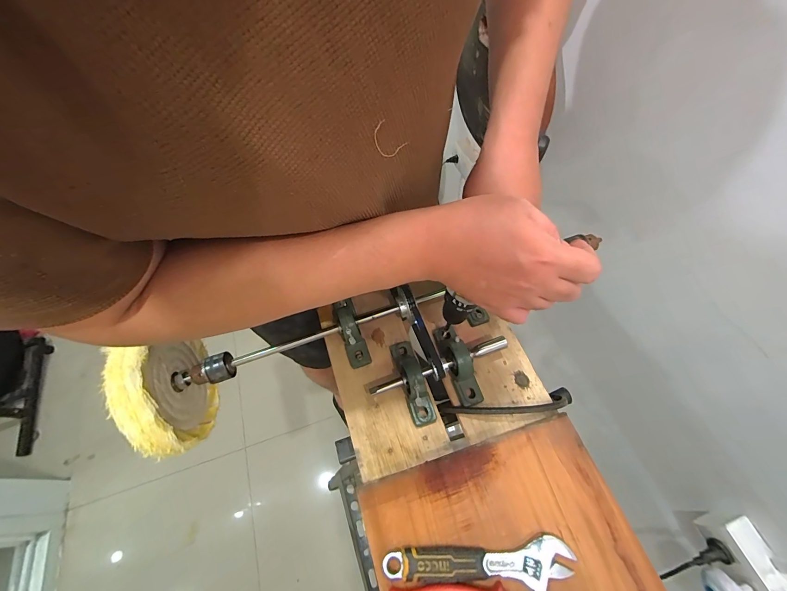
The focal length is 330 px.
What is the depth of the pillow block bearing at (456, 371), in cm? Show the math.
Edge pixels: (443, 326), (475, 405)
Actual span ≈ 12.2 cm
Apparent span = √((475 − 443)² + (405 − 326)²) = 85 px
Distance = focal length × actual span ÷ apparent span = 330 × 12.2 ÷ 85 = 47.4 cm
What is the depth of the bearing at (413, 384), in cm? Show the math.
Edge pixels: (401, 341), (427, 425)
Actual span ≈ 12.5 cm
Apparent span = √((427 − 401)² + (425 − 341)²) = 88 px
Distance = focal length × actual span ÷ apparent span = 330 × 12.5 ÷ 88 = 46.9 cm
